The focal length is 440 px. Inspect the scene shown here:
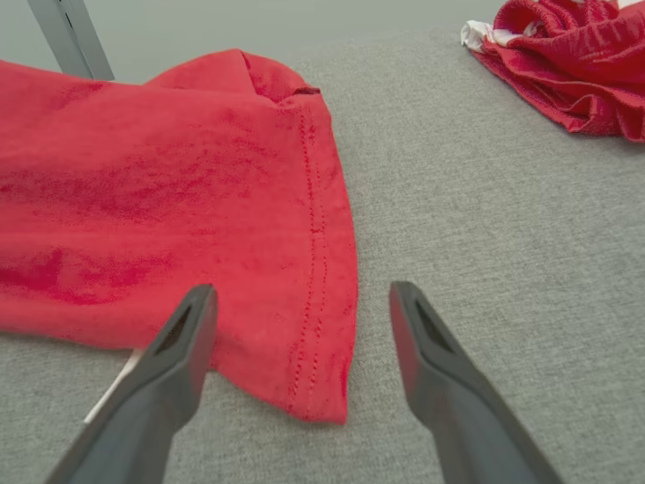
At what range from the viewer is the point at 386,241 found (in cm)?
18.4

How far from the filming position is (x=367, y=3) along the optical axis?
0.65m

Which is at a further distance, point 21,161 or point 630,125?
point 630,125

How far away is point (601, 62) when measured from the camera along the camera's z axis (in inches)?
8.75

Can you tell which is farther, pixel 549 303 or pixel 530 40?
pixel 530 40

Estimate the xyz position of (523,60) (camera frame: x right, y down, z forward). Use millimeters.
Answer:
(120, -108, 273)

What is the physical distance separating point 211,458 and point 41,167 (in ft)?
0.44

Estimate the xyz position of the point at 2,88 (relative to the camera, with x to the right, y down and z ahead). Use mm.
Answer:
(-145, -70, 185)

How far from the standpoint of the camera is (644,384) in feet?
0.45

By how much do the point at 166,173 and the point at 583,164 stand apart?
19.0cm

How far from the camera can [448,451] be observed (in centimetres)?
7.5

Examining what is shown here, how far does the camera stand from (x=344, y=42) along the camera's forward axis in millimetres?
374

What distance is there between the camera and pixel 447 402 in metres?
0.08

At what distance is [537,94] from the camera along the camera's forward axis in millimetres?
257

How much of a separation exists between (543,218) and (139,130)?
17.4 cm

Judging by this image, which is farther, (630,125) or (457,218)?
(630,125)

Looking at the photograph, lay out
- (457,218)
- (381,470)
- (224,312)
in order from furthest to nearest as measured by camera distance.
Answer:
(457,218) > (224,312) > (381,470)

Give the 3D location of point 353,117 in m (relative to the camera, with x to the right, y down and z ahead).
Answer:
(0.018, -0.072, 0.259)

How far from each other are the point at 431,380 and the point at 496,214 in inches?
5.00

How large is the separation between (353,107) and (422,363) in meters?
0.21

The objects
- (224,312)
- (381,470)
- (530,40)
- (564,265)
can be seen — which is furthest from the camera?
(530,40)

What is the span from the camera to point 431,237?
18.4 centimetres

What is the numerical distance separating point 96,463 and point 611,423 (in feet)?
0.45
